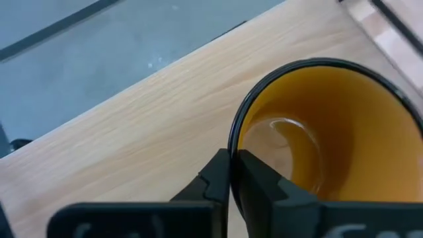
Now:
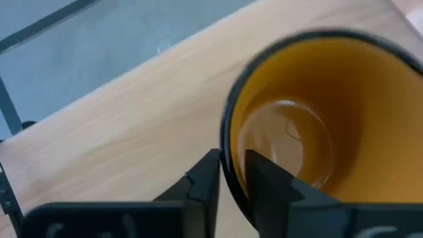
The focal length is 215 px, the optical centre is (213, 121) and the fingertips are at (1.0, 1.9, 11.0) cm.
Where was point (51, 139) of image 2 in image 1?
[44, 158]
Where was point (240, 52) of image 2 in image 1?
[228, 73]
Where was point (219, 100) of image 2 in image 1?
[211, 118]
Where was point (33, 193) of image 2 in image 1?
[25, 212]
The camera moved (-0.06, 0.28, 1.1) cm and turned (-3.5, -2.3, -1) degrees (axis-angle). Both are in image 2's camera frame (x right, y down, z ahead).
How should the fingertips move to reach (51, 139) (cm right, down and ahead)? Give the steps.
Match in image 1: (44, 158)
Lens distortion: small
With the camera's turn undone = (44, 158) rotated by (3.5, 2.3, 1) degrees = (58, 141)
Disparity in x = 58 − 51 = 7 px, too small to triangulate
Depth by eye ≈ 19.7 cm
Right of the camera ≈ -15.1 cm
Down from the camera ≈ 1.7 cm
From the fingertips = (right, down, depth) − fingertips = (-15.1, 1.7, 19.7) − (1.0, 1.9, 11.0) = (-16.1, -0.2, 8.7) cm
If I closed now, would that point be between the fingertips? no
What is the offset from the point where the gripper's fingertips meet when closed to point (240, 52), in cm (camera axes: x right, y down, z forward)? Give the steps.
Match in image 1: (228, 73)
Lens distortion: small
With the camera's turn undone = (228, 73) rotated by (3.5, 2.3, 1) degrees = (238, 59)
Disparity in y = 59 − 52 = 7 px, too small to triangulate
Depth by eye ≈ 20.7 cm
Right of the camera = (x − centre x) × depth ÷ focal length = (240 − 213) × 20.7 ÷ 215 = 2.6 cm
Down from the camera = (y − centre y) × depth ÷ focal length = (52 − 121) × 20.7 ÷ 215 = -6.6 cm
From the fingertips = (right, down, depth) − fingertips = (2.6, -6.6, 20.7) − (1.0, 1.9, 11.0) = (1.6, -8.5, 9.7) cm
If I closed now, would that point be between the fingertips? no
